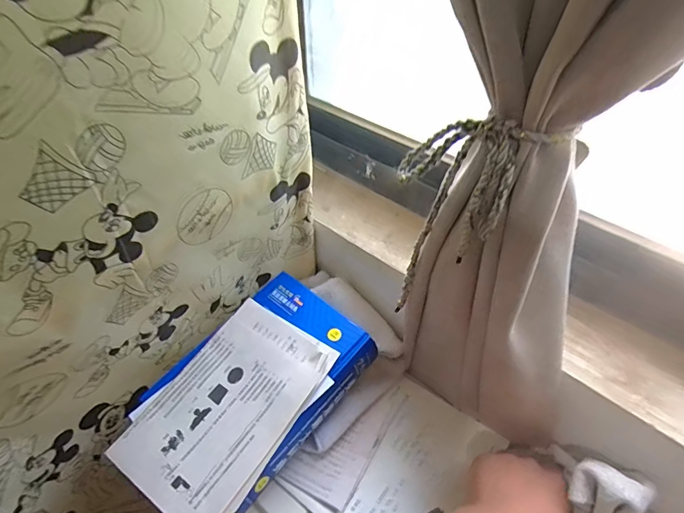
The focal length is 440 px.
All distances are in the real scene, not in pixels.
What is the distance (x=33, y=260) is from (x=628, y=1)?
1.228 feet

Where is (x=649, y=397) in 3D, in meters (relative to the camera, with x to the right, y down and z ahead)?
(0.267, 0.123, 0.383)

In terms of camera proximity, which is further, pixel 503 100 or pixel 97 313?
pixel 97 313

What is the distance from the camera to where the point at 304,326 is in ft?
1.678

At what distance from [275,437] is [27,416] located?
0.218 meters

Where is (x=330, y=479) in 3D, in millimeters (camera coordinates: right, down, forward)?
(-13, 237, 468)

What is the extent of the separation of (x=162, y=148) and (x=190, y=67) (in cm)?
6.2

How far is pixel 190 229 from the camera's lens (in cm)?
39.4

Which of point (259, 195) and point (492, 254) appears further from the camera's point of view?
point (259, 195)

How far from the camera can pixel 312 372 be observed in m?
0.466

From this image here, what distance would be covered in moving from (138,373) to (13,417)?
123mm

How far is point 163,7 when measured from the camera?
0.281 m

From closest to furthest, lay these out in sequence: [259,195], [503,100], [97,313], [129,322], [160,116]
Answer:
[503,100] < [160,116] < [97,313] < [129,322] < [259,195]

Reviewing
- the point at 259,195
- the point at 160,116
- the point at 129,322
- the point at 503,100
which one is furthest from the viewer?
the point at 259,195

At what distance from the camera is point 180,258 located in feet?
1.339

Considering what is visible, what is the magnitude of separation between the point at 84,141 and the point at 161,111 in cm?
5.7

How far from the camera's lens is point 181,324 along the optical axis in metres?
0.483

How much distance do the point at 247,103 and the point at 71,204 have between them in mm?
158

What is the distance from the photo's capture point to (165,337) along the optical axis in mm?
469

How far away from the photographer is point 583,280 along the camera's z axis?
1.507ft

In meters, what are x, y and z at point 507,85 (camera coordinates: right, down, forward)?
(0.095, -0.098, 0.252)

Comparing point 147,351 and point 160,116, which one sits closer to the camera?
point 160,116

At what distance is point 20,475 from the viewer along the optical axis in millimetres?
407
